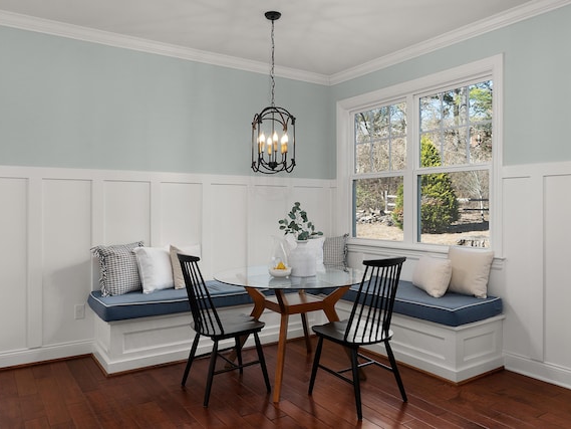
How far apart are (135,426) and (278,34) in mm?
3173

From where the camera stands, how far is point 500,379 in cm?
334

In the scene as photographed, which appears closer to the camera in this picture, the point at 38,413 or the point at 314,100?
the point at 38,413

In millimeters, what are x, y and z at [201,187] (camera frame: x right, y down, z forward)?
(-814, -262, 4475)

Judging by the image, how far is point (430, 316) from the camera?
336 centimetres

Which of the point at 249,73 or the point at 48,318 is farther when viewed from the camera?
the point at 249,73

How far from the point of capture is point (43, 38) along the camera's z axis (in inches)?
148

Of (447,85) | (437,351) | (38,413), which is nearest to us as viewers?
(38,413)

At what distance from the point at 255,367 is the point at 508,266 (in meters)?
2.11

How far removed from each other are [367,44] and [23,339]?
3850 mm

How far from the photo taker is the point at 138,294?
3.70 m

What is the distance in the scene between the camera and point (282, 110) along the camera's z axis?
4.82 m

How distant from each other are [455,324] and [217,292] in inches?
74.2

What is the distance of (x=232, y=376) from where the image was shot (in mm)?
3411

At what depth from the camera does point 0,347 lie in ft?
11.8

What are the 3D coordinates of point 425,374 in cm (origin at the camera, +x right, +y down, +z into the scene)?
(105, 119, 344)

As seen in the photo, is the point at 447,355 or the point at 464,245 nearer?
the point at 447,355

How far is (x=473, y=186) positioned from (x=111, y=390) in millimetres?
3209

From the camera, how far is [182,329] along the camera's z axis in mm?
3768

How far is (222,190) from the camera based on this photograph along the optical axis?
4609 millimetres

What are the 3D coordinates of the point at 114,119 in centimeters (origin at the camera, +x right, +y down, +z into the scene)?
(-149, -83, 405)

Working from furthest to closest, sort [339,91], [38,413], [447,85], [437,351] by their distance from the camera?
[339,91]
[447,85]
[437,351]
[38,413]

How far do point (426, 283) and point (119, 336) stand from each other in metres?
2.41
